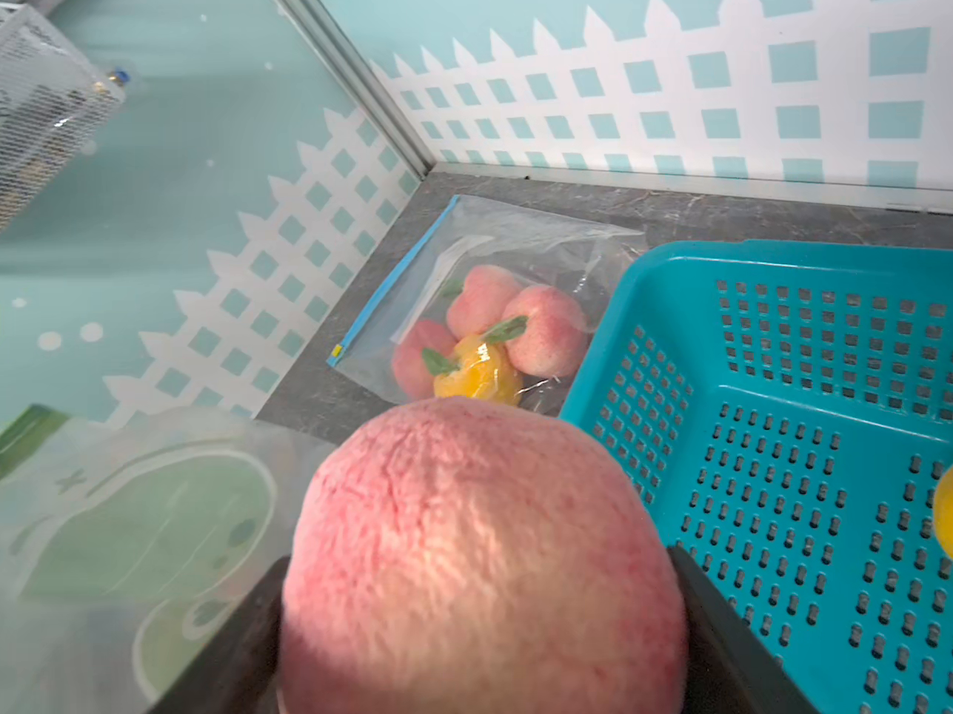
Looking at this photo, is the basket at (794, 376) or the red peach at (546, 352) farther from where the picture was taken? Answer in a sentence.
Depth comparison of the basket at (794, 376) and the red peach at (546, 352): the farther is the red peach.

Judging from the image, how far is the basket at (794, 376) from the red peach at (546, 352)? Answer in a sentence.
The distance of the basket at (794, 376) from the red peach at (546, 352) is about 190 mm.

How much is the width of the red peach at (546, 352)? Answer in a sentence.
Side to side, the width of the red peach at (546, 352) is about 64 mm.

